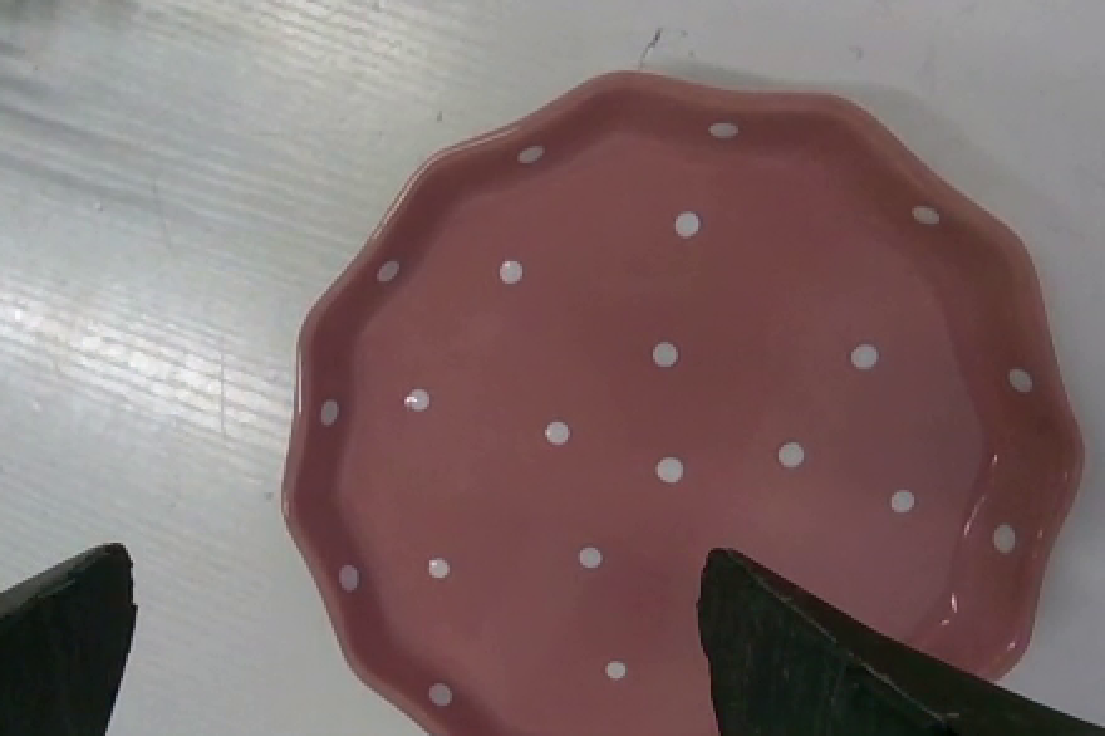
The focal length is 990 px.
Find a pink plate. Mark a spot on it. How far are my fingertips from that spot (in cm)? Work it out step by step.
Where the fingertips would meet: at (411, 569), depth ≈ 14.9 cm
Pink plate: at (669, 320), depth ≈ 25.5 cm
Ahead = object depth - fingertip depth = 25.5 - 14.9 = 10.6 cm
Right of the fingertips ≈ 6.3 cm
Down from the fingertips ≈ -5.1 cm
Straight-line distance = sqrt(ahead^2 + right^2 + down^2) = sqrt(10.6^2 + 6.3^2 + (-5.1)^2) = 13.3 cm
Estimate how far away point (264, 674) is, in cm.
31.0
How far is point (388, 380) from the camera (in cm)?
27.0
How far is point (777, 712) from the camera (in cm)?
11.3
